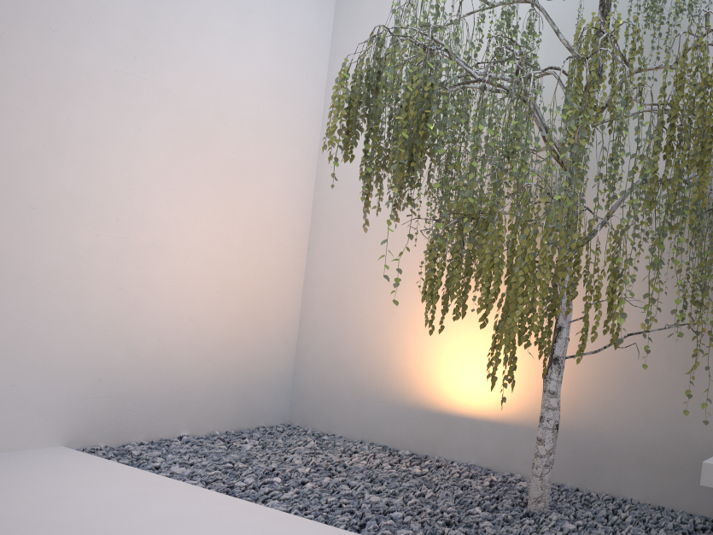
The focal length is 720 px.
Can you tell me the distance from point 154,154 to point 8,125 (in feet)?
2.33

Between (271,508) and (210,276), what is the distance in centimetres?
199

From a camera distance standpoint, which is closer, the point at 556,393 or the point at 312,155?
the point at 556,393

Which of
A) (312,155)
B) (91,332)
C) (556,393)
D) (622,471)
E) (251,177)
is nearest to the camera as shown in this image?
(556,393)

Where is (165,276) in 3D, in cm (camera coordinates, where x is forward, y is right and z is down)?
(471, -106, 7)

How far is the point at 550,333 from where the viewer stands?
8.50 ft

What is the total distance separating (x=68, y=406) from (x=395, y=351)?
1.76 meters

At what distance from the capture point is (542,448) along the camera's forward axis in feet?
11.0

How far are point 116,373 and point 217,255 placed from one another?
2.96 feet

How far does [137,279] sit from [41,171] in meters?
0.73

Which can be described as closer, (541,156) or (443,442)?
(541,156)

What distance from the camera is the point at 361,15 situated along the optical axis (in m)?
5.33

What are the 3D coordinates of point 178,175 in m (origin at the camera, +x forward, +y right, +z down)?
(4.74, -0.99, -0.52)

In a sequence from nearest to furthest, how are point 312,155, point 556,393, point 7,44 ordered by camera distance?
point 556,393 < point 7,44 < point 312,155

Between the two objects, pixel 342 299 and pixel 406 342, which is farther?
pixel 342 299

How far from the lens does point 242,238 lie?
507 cm

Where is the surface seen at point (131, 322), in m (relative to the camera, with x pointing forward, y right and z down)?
(4.58, -1.20, 0.32)

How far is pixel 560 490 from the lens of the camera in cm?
378

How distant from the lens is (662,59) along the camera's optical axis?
148 inches

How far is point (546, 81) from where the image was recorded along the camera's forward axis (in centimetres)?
425

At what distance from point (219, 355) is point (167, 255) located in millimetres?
721

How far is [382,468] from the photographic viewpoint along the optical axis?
13.7 feet

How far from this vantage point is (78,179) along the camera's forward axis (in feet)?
14.3
